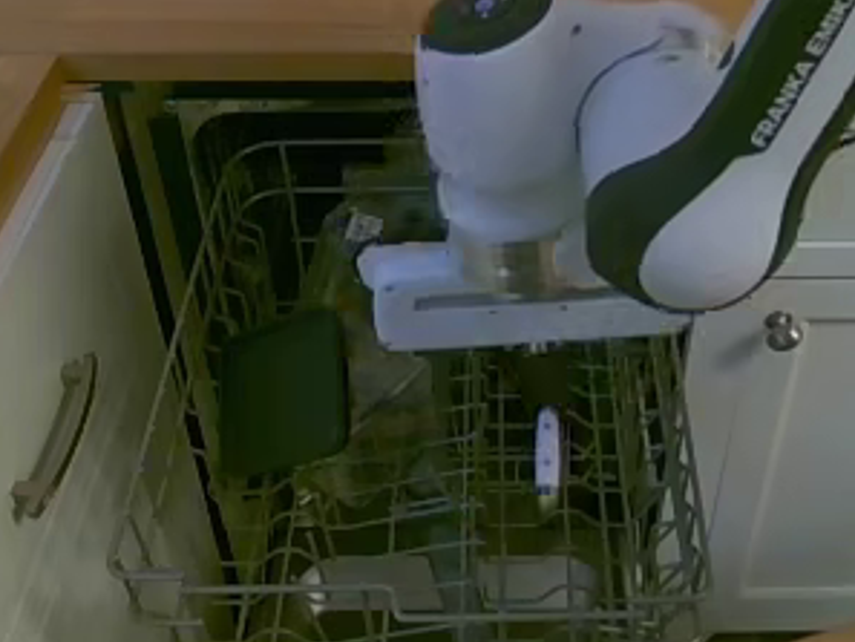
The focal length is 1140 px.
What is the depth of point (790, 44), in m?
0.47
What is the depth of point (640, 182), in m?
0.52
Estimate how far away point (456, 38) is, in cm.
56.3
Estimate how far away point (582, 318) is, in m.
0.71
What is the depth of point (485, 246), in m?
0.63
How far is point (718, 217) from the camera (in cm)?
51.2
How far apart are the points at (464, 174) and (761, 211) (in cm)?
16.0
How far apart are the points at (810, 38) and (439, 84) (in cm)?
18.6
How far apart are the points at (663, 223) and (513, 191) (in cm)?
11.0
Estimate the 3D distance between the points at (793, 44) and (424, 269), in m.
0.29
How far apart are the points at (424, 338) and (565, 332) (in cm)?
9.0
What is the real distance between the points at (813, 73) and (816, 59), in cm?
0.7
